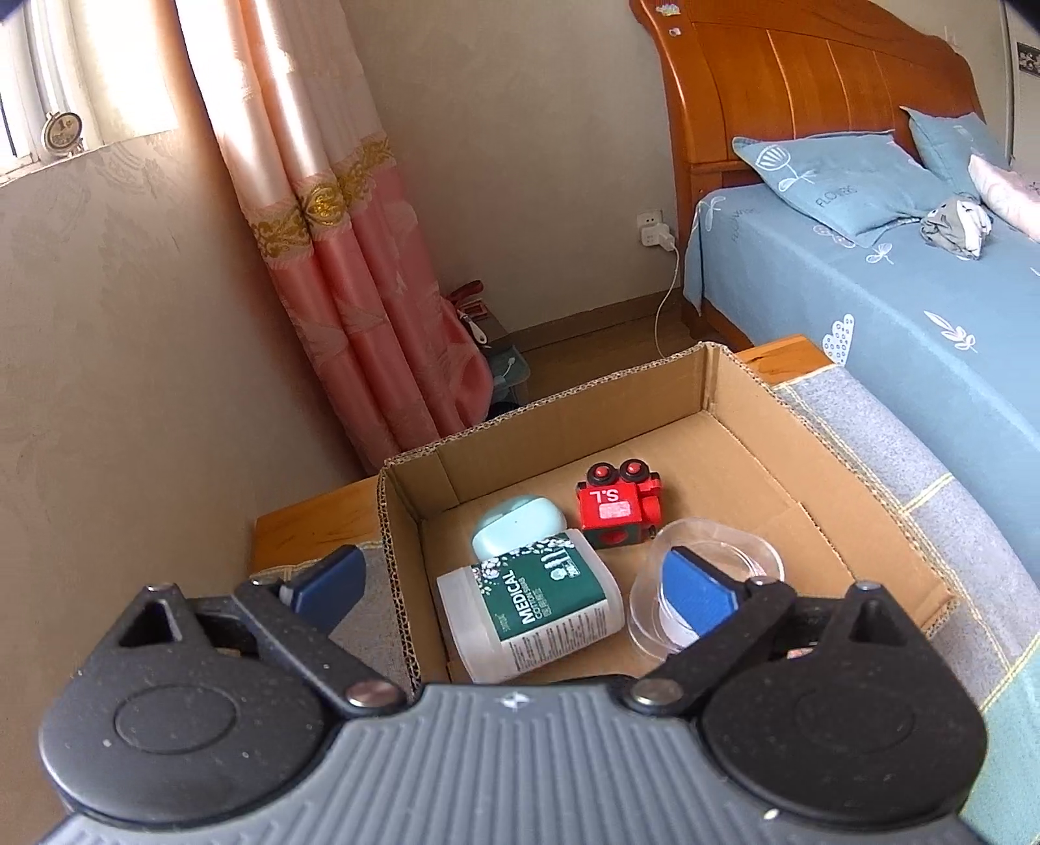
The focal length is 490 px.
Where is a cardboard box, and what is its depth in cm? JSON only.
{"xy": [731, 453], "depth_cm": 32.9}
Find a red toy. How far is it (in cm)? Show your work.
Position in the image: (619, 503)
Opposite edges: (579, 508), (659, 499)
Apparent span = √((659 - 579)² + (508 - 499)²) = 81 px
Physical span ≈ 5.0 cm
Distance = focal length × physical span / apparent span = 490 × 5.0 / 81 = 30.2 cm
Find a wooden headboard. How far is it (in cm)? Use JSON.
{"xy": [756, 69], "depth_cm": 87.9}
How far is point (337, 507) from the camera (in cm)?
38.4
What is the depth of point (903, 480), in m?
0.28
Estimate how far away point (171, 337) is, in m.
0.33
